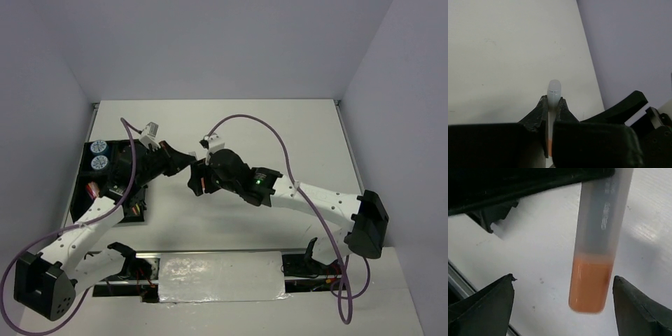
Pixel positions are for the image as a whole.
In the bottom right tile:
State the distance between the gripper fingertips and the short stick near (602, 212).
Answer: About 5 centimeters.
